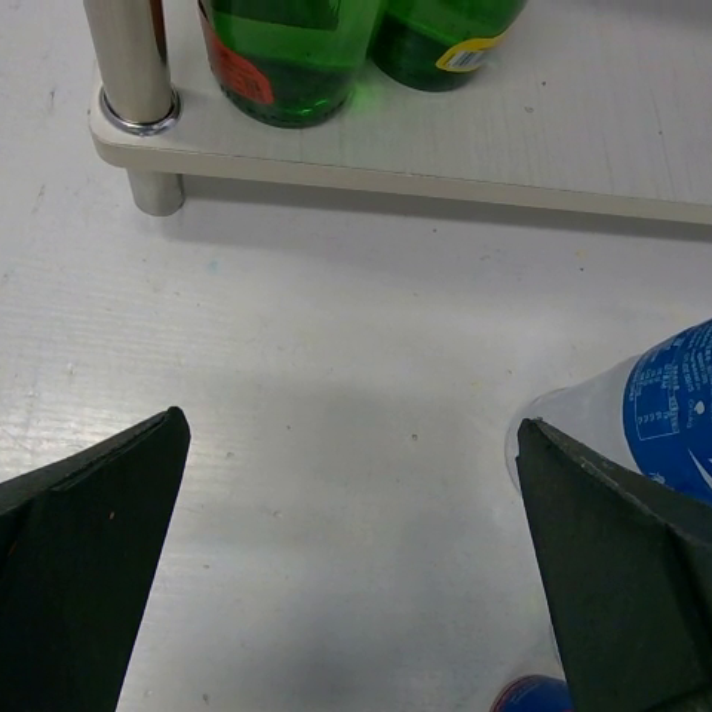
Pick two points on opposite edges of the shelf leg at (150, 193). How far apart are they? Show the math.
Physical size: about 2.3 cm
Opposite edges: (132, 193), (183, 193)
Size in pixels = 183 - 132 = 51 px
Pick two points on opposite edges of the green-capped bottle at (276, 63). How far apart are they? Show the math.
Physical size: about 5.8 cm
Opposite edges: (211, 63), (362, 63)
Size in pixels = 362 - 211 = 151 px
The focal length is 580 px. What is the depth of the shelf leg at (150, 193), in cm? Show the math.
Distance = focal length * physical size / size in pixels = 580 * 2.3 / 51 = 26.2 cm
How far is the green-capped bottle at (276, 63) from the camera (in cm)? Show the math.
Distance = focal length * physical size / size in pixels = 580 * 5.8 / 151 = 22.3 cm
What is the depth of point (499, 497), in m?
0.288
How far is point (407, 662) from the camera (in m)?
0.257
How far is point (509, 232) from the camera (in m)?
0.333
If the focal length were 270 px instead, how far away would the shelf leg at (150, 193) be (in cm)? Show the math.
Distance = focal length * physical size / size in pixels = 270 * 2.3 / 51 = 12.2 cm
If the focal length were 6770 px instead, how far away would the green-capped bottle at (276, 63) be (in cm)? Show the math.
Distance = focal length * physical size / size in pixels = 6770 * 5.8 / 151 = 260.0 cm
